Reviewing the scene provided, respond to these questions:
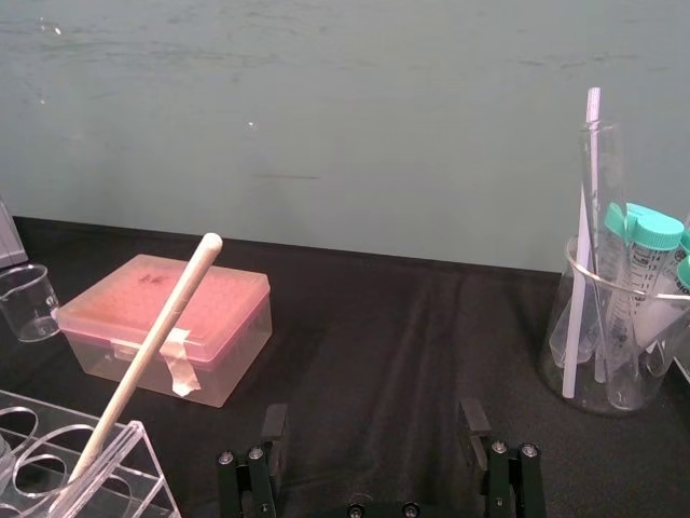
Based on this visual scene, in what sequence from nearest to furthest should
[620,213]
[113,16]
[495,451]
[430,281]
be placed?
[495,451], [620,213], [430,281], [113,16]

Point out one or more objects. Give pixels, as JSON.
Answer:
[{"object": "thermometer", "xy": [163, 329]}]

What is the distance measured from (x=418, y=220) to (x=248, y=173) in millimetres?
306

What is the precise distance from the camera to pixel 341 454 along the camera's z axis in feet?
0.808

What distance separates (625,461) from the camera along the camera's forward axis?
0.787 feet

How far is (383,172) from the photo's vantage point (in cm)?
68.2

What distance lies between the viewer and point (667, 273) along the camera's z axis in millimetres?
224

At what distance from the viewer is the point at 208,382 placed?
0.858 feet

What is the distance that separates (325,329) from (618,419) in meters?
0.209

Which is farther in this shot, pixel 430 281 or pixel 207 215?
pixel 207 215

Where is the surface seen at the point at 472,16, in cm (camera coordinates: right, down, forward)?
(16.1, -32.5, 54.9)

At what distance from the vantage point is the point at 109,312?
0.903ft

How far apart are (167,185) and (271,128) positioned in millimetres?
247

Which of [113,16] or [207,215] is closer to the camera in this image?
[113,16]

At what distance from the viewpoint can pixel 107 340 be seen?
0.266 meters

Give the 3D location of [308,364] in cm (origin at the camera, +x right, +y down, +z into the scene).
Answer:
(-2.9, 7.2, 30.9)

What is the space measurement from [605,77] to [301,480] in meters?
0.604

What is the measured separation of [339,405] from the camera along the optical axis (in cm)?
27.7
